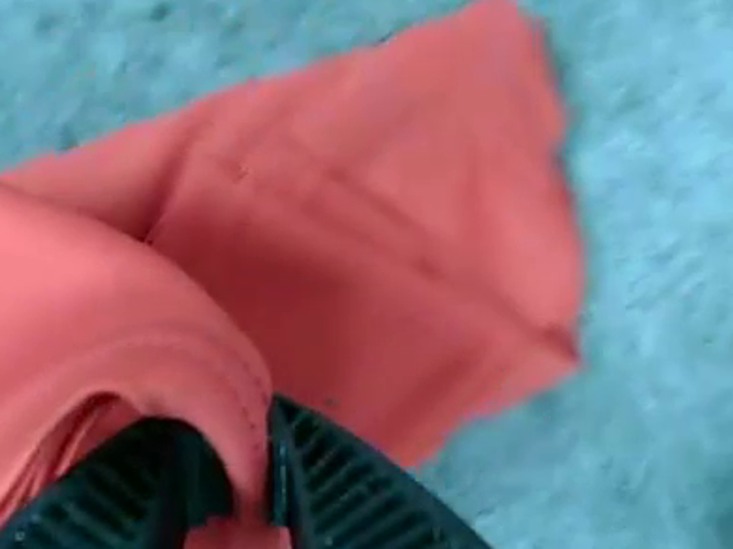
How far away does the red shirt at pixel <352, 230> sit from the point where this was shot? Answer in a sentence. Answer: Measured from the camera, the red shirt at pixel <352, 230> is 21.3 cm away.
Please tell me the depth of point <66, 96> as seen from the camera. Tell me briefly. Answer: By my estimate, point <66, 96> is 22.3 cm from the camera.
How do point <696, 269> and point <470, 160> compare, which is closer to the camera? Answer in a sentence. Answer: Between point <696, 269> and point <470, 160>, the one closer to the camera is point <470, 160>.
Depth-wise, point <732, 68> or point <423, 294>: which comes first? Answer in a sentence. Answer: In the comparison between point <732, 68> and point <423, 294>, the closer to the camera is point <423, 294>.
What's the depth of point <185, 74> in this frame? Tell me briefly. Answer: From the lens, point <185, 74> is about 22.8 cm away.
